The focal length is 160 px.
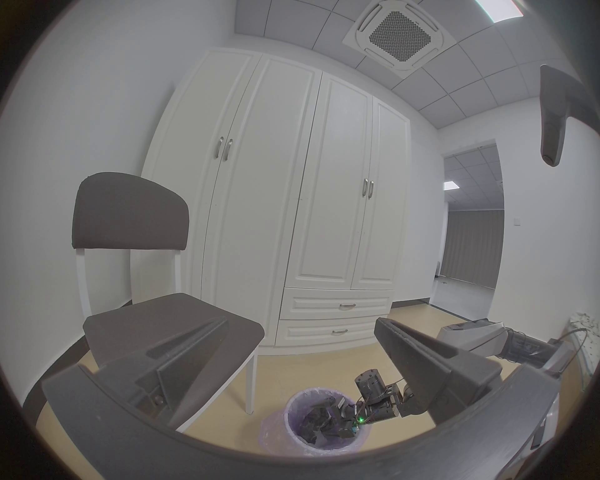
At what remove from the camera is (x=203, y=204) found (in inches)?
25.67

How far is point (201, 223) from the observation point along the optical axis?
2.156ft

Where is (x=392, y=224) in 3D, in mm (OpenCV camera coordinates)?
(600, -105, 965)

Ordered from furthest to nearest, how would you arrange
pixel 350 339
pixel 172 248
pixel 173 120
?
pixel 350 339 → pixel 173 120 → pixel 172 248

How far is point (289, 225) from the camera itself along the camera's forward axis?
2.541 feet

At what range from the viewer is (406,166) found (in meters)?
0.974

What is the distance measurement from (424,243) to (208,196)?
247.1cm

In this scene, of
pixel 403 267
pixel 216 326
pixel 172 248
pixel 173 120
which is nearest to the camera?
pixel 216 326

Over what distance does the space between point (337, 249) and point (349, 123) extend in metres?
0.754

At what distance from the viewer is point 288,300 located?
2.639 feet

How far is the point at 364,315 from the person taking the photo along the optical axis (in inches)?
37.71

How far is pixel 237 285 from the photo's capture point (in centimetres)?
72.9

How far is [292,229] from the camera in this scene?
30.79 inches

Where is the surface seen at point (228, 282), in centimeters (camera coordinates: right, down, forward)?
(-33.7, 19.7, 71.5)

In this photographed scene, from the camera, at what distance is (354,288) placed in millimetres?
921

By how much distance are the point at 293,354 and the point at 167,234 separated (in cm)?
91.3

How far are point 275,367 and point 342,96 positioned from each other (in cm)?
164.6

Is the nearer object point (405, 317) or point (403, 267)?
point (405, 317)

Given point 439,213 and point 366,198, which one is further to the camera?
point 439,213

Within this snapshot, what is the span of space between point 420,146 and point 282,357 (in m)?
2.861

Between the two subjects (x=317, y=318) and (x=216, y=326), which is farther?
(x=317, y=318)

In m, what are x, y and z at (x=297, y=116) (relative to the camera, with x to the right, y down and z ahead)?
(-0.011, -0.662, 0.731)

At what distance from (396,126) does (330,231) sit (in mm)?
971
